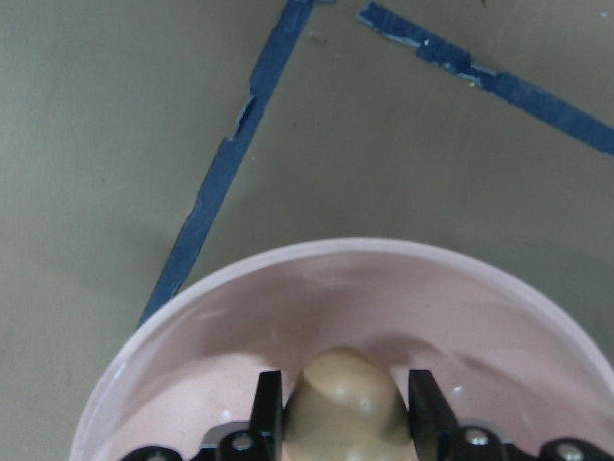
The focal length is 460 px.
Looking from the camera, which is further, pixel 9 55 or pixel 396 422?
pixel 9 55

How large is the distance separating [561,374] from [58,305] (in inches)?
7.98

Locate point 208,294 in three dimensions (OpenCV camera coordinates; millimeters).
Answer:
(-38, 25, 180)

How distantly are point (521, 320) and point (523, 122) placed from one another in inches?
3.07

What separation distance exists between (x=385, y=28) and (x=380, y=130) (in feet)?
0.121

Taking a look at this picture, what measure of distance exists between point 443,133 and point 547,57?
0.154 ft

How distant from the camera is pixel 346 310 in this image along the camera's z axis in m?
0.184

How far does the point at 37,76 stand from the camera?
6.88 inches

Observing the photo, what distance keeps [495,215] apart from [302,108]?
85 millimetres

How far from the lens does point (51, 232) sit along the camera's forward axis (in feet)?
0.595

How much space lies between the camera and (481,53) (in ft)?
0.565

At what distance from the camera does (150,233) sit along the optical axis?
0.181 metres

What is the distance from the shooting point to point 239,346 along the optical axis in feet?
0.608

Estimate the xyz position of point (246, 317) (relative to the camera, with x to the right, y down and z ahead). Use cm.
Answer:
(-2.4, 3.4, 18.3)

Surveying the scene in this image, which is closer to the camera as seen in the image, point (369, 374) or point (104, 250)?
point (369, 374)

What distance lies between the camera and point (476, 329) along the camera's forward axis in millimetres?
184

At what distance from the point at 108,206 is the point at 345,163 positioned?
0.093 m

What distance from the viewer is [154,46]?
0.173 metres

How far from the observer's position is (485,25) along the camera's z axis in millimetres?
171

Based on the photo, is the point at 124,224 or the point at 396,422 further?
the point at 124,224

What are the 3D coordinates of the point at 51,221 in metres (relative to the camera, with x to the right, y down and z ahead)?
(-0.099, -0.004, 0.181)
